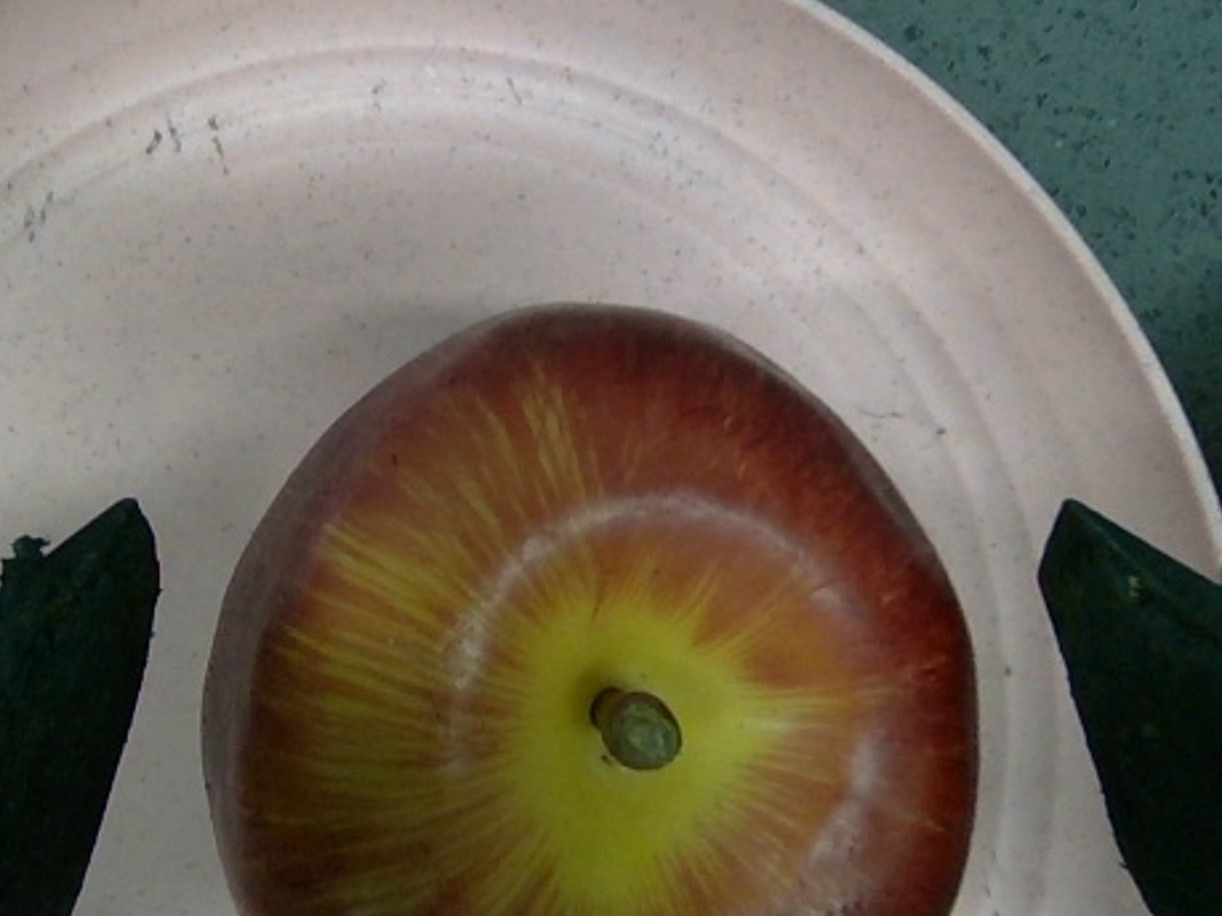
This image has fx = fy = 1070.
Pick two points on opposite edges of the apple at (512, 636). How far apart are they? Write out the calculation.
Actual size ≈ 6.8 cm
Edge pixels: (216, 636), (967, 636)
Size in the image = 967 - 216 = 751 px
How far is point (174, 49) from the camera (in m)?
0.16
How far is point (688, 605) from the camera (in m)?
0.09
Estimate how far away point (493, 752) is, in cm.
8.5
